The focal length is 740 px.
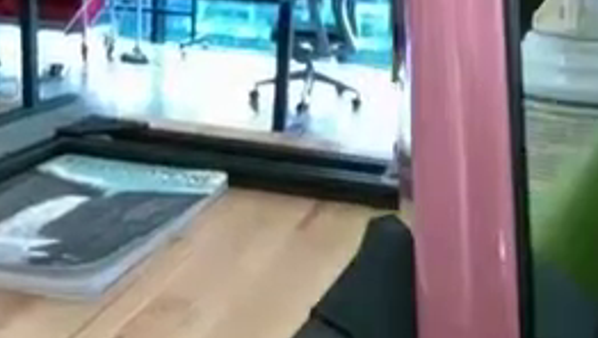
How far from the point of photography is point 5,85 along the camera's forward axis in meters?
4.302

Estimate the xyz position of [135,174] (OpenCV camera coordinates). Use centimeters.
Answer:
(-13.2, 0.4, 62.9)

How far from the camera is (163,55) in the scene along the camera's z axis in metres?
4.225

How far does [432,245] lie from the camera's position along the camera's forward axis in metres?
0.070

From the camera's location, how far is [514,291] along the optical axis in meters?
0.068

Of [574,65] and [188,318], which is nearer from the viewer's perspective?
[574,65]

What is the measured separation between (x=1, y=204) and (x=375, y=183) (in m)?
0.279

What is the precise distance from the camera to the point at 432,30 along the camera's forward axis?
7.0 cm

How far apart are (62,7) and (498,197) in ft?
14.500

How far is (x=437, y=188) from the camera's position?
70 millimetres

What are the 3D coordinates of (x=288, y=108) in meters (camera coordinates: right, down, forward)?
(-0.041, -0.296, 3.614)

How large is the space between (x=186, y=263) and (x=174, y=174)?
15.6 centimetres

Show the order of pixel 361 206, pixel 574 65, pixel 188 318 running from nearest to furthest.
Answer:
pixel 574 65, pixel 188 318, pixel 361 206

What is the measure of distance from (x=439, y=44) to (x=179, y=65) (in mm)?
4222

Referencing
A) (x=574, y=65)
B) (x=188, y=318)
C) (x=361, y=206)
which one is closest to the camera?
(x=574, y=65)

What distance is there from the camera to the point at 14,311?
1.391 ft

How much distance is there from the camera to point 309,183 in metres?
0.621

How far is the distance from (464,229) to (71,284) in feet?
1.328

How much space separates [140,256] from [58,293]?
60 mm

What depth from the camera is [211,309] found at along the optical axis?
1.427 feet

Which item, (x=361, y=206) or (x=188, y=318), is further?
(x=361, y=206)

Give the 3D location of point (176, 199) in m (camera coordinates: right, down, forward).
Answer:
(-0.091, 0.023, 0.581)
